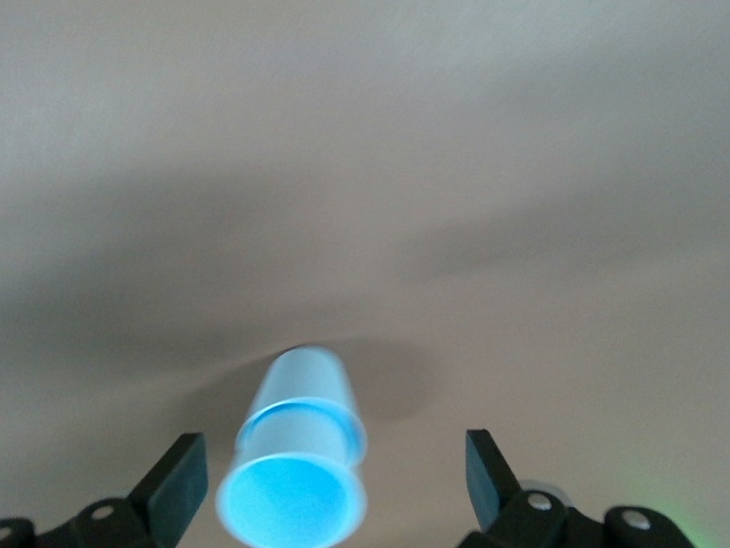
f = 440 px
Operator: Camera distance of point (268, 372)?
Robot: approx. 332 millimetres
Operator: How far does point (631, 363) lie from the point of view of this shot?
Robot: approx. 380 millimetres
Operator: Along the viewing direction, how far away is the bright blue cup seen at (291, 502)?
Robot: approx. 242 millimetres
Operator: Is the paler blue cup seen at (302, 384) less than 700 millimetres from the camera?
Robot: yes
Operator: Give me the direct distance from point (164, 174) to the paler blue cup seen at (302, 384).
Robot: approx. 166 millimetres
Operator: Which is nearer in depth, point (134, 83) or point (278, 329)?
Robot: point (134, 83)
Operator: does point (295, 18) sit further than 200 millimetres away from the lens
Robot: yes
